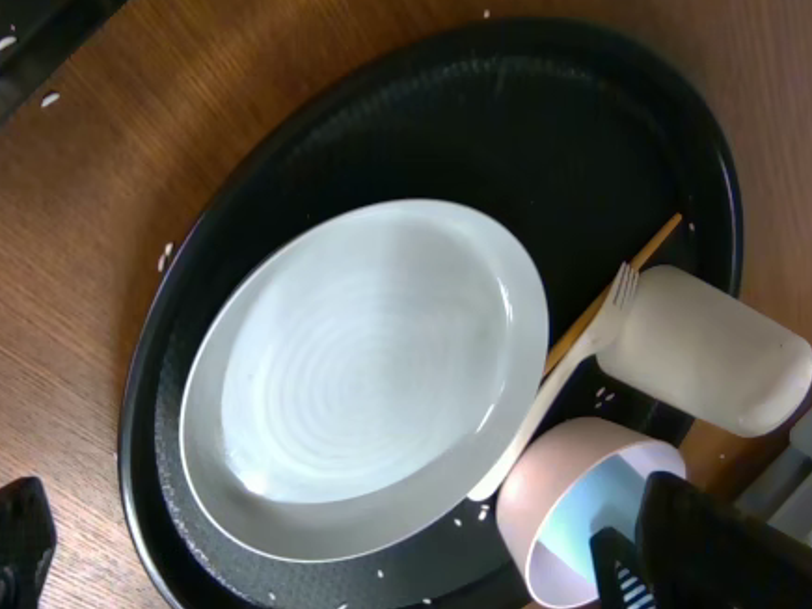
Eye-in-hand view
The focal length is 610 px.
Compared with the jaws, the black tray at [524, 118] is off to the right.
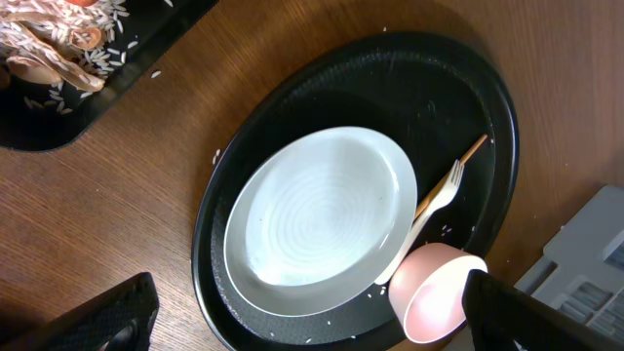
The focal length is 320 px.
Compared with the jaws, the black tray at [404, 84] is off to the right.
